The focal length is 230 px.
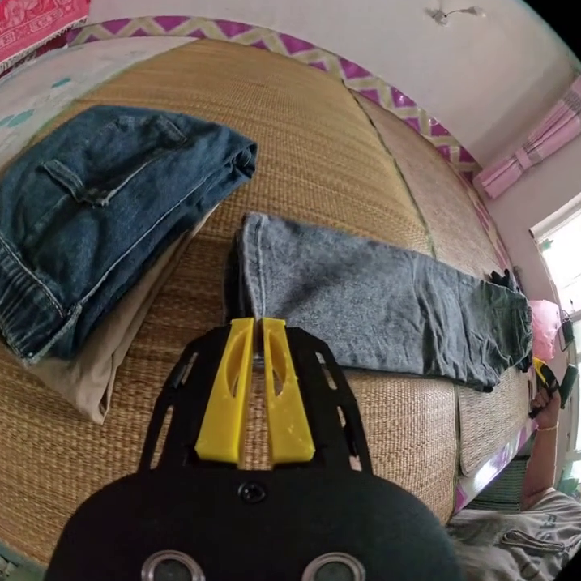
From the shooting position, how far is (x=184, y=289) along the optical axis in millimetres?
292

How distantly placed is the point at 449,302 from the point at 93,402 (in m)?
0.77

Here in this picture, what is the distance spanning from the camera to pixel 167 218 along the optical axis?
26.3cm

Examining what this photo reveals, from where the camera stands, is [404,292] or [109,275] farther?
[404,292]

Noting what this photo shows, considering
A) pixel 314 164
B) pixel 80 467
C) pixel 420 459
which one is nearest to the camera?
pixel 80 467

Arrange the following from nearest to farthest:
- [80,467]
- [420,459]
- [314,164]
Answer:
1. [80,467]
2. [420,459]
3. [314,164]

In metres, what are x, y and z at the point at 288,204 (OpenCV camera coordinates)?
(0.000, -0.171, 0.443)

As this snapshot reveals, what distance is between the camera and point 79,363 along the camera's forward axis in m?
0.17

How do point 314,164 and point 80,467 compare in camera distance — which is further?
point 314,164

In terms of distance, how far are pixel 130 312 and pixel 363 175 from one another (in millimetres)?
707

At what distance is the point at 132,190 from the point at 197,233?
0.422 ft

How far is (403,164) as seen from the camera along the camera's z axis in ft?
3.11

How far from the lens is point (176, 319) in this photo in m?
0.27

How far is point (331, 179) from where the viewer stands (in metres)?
0.56

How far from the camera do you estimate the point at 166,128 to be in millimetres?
288

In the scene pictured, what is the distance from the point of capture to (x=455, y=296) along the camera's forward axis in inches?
23.62

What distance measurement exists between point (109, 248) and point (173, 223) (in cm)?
10.0

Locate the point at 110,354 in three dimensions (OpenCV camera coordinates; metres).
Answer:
(-0.198, 0.067, 0.195)

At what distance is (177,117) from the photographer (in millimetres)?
303

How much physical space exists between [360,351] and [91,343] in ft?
1.23

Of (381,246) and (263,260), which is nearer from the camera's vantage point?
(263,260)

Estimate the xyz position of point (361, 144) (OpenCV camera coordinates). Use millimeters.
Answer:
(291, -571, 789)

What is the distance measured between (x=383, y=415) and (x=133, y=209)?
0.48m
